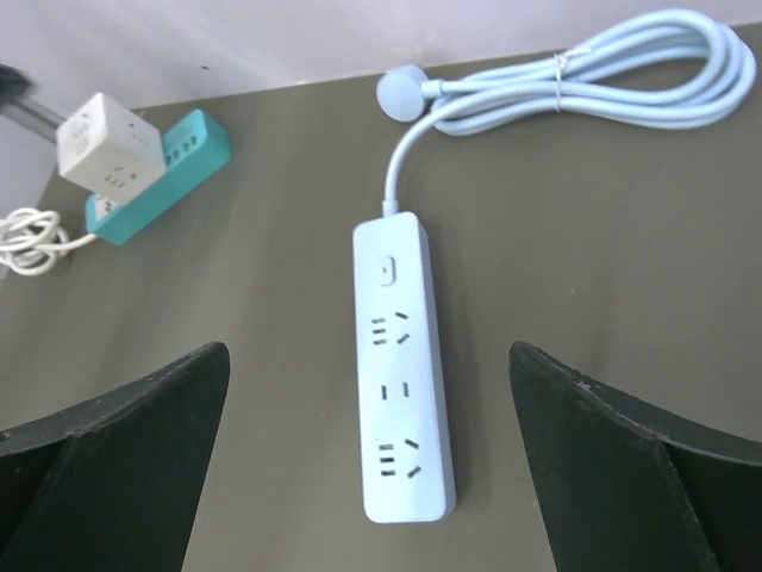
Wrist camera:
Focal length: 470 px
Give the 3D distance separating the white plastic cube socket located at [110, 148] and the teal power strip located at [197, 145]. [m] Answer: 0.068 m.
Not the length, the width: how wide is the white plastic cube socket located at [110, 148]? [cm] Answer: 8.9 cm.
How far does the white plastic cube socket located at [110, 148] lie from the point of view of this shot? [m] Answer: 0.375 m.
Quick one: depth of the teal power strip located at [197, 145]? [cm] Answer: 40.7 cm.
